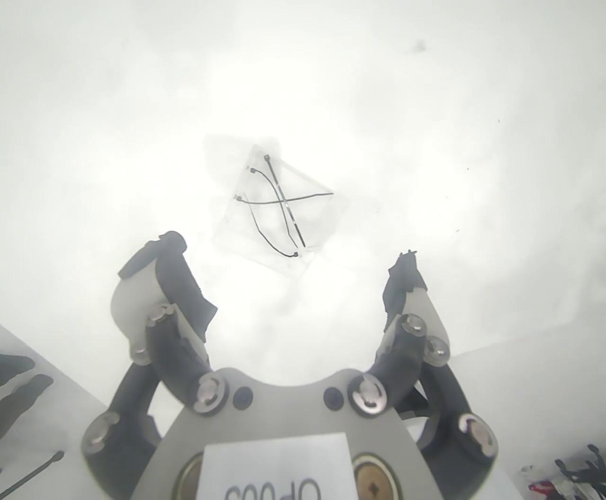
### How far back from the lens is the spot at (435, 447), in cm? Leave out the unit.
6.5

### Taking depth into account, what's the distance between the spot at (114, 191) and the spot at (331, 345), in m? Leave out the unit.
0.324

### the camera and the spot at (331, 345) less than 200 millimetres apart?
no

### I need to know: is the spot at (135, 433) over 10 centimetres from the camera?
no

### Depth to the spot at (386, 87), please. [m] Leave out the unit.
0.186

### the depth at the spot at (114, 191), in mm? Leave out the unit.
206

